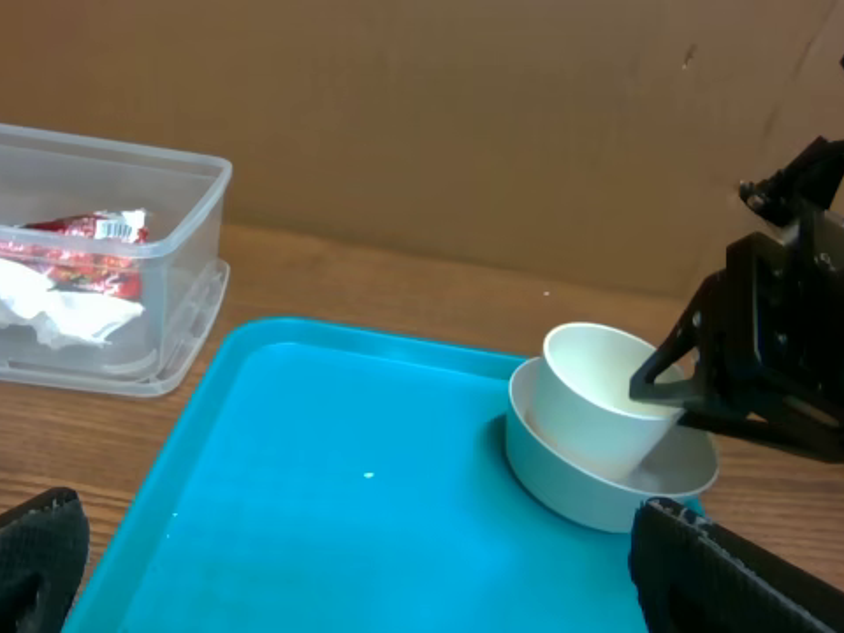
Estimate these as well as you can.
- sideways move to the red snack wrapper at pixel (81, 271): 16 centimeters to the left
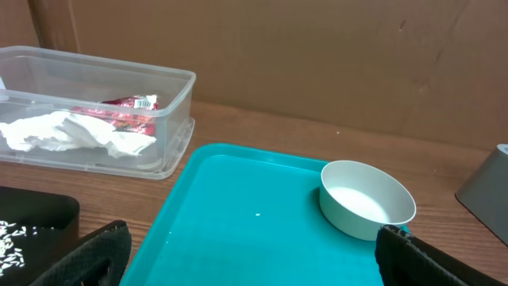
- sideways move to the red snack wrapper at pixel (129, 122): 16 centimeters to the left
